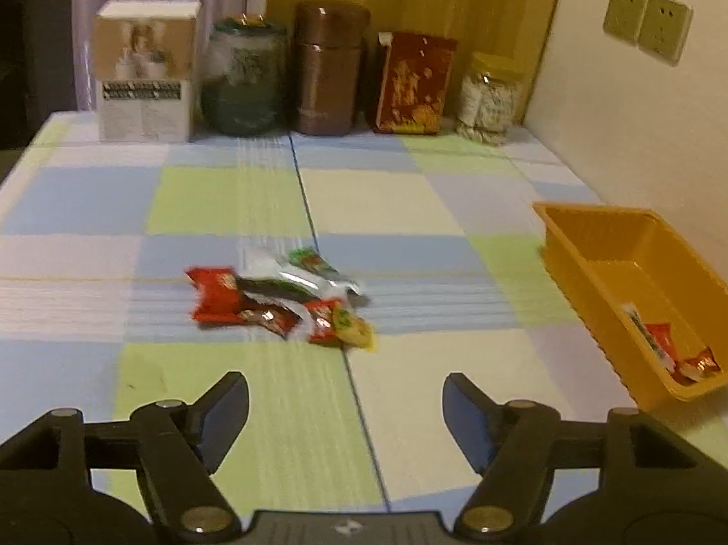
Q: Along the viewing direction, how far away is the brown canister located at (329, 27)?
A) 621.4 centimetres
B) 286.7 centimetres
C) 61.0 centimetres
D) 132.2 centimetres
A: C
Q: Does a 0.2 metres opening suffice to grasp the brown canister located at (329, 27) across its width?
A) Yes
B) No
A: A
